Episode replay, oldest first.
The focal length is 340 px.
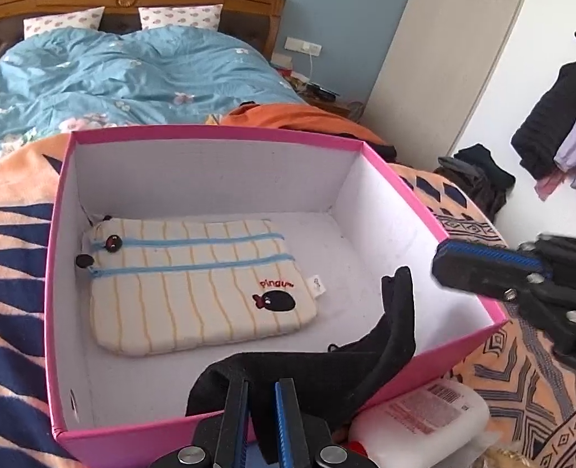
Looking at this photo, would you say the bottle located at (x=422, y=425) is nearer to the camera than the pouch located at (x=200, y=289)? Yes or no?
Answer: yes
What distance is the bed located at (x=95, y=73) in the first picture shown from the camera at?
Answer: 95.6 cm
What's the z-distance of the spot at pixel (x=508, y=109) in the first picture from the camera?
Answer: 142.1 cm
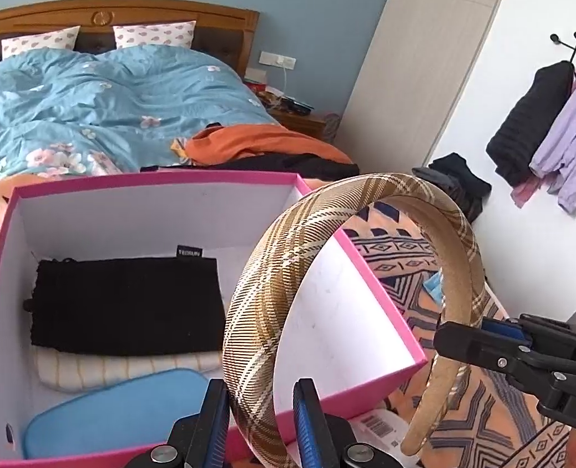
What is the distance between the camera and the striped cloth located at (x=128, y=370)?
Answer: 23.5 cm
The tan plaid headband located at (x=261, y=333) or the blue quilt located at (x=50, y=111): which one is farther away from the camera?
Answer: the blue quilt
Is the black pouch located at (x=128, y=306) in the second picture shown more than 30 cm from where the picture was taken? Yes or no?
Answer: no
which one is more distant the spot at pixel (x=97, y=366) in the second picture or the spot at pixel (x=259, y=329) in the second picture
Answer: the spot at pixel (x=97, y=366) in the second picture
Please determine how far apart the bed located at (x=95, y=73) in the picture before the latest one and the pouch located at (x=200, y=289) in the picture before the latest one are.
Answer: 109.5 cm
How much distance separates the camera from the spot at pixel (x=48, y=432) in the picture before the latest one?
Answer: 14.9 cm
